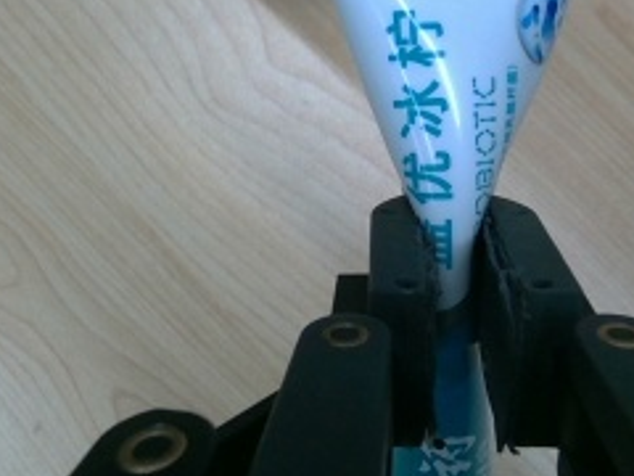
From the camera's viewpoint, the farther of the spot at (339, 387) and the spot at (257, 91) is the spot at (257, 91).
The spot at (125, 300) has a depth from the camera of 21 centimeters.
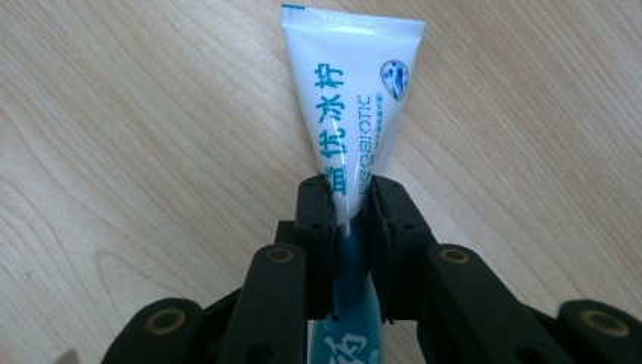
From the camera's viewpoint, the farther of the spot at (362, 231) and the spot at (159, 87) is the spot at (159, 87).
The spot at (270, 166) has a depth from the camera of 12 centimeters.
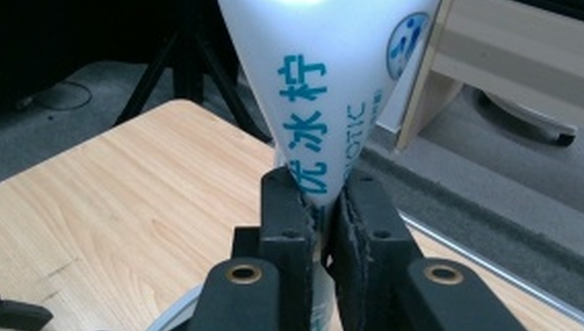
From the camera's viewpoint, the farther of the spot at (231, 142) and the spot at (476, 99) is the spot at (476, 99).
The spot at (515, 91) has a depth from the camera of 128 centimeters.
